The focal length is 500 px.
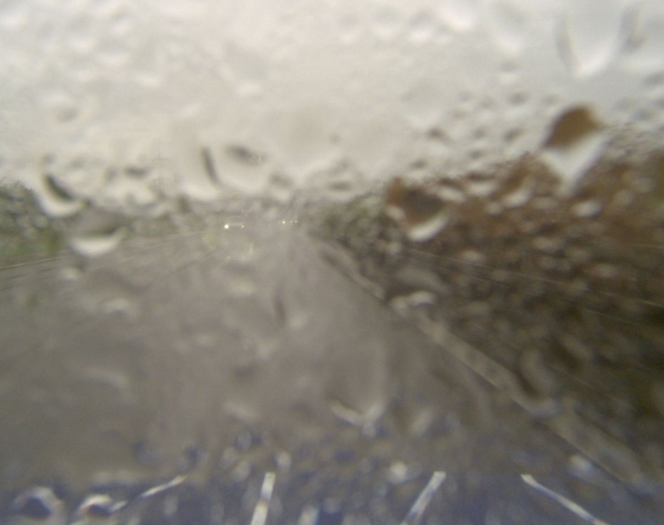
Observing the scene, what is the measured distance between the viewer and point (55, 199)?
39.7m

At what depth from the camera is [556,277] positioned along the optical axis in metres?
6.19

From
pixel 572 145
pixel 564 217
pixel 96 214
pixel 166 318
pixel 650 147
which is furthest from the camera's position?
pixel 96 214

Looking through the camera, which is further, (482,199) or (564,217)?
(482,199)

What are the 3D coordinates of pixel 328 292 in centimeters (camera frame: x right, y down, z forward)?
(-15, 64, 1104)

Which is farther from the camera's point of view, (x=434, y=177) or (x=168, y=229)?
(x=168, y=229)

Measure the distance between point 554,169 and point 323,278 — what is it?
7705mm

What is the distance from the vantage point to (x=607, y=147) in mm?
6931

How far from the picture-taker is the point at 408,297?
10.4m

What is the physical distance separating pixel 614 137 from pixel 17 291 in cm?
1243

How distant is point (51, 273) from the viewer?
15892 mm

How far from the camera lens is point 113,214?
54.0 m

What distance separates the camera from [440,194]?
1240 centimetres

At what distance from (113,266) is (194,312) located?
33.9 feet

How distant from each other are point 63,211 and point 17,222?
569cm

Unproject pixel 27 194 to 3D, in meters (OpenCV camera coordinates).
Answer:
(-23.66, -5.19, 35.73)

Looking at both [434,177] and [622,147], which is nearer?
[622,147]

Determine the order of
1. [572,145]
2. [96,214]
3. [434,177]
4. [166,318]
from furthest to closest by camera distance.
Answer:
[96,214] → [434,177] → [166,318] → [572,145]

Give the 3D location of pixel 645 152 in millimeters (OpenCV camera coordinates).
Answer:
(3322, -1211, 5768)

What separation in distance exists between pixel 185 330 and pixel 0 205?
33.4 metres

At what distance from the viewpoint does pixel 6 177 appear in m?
34.3

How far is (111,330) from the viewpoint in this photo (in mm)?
7477

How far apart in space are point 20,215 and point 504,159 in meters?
36.6
